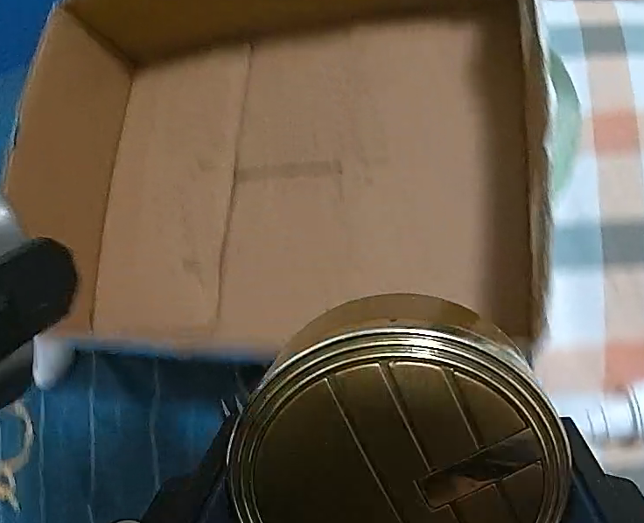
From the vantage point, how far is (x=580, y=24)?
29.8cm

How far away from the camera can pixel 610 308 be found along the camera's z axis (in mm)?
262

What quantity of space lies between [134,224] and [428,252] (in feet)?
0.683

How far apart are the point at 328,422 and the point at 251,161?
0.279 m

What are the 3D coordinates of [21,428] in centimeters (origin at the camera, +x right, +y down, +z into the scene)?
(-24.8, 13.0, 37.9)

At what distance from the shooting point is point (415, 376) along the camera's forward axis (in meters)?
0.093

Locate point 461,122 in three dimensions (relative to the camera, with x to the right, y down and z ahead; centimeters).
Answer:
(8.3, -8.5, 31.5)

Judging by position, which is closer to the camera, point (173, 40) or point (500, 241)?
point (500, 241)

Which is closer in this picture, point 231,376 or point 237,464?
point 237,464

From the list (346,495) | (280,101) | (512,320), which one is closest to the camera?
(346,495)

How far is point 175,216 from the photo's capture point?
1.194 feet

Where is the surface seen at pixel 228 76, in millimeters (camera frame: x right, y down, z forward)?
(-70, -133, 376)

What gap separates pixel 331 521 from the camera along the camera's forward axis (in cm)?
9.5

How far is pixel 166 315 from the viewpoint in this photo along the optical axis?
34.9cm

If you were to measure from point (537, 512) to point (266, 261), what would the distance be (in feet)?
0.864

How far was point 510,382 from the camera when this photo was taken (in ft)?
0.298

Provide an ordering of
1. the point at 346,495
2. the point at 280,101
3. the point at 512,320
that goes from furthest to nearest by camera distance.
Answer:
the point at 280,101 > the point at 512,320 > the point at 346,495

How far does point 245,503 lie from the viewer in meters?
0.098

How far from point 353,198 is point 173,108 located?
0.540 feet

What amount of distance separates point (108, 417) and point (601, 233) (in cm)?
33.6

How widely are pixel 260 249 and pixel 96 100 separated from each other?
0.186m

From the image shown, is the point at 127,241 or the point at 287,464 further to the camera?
the point at 127,241

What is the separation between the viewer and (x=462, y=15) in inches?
13.02
